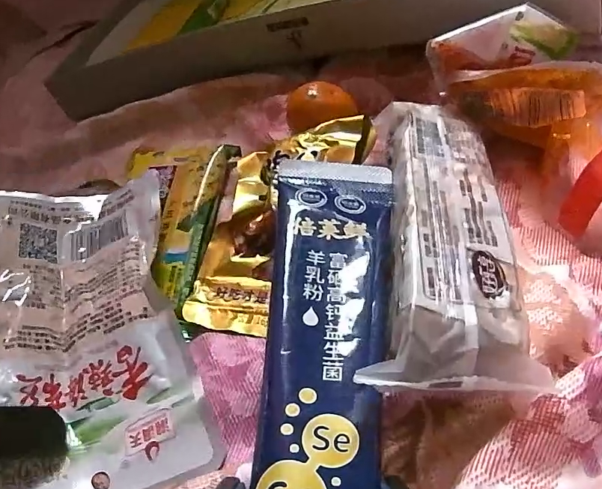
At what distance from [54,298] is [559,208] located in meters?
0.208

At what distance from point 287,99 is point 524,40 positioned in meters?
0.116

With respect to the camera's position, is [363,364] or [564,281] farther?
[564,281]

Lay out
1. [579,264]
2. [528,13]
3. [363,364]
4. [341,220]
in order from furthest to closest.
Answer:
[528,13] > [579,264] > [341,220] > [363,364]

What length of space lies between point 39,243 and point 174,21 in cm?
28.9

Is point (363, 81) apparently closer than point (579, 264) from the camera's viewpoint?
No

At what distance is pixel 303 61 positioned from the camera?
1.024 ft

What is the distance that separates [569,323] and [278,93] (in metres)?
0.199

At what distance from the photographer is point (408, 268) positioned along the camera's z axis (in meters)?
0.167

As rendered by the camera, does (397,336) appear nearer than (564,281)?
Yes

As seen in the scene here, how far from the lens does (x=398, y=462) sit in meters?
0.157

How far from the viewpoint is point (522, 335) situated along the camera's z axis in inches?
6.10

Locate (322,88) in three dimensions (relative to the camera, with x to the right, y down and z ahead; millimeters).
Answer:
(10, -75, 262)

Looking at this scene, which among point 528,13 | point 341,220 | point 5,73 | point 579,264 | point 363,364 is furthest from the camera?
point 5,73

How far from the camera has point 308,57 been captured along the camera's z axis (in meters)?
0.306

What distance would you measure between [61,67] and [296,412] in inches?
13.47

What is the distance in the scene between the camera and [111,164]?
31.3cm

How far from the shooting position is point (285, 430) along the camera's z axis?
0.133 m

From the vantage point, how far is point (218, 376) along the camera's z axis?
19.6cm

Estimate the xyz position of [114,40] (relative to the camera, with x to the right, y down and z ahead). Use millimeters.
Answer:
(-151, -174, 424)

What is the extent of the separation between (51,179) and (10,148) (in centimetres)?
5.7

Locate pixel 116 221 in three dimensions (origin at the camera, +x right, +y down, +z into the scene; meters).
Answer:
(-0.081, -0.012, 0.238)

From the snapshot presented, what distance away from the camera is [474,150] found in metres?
0.215
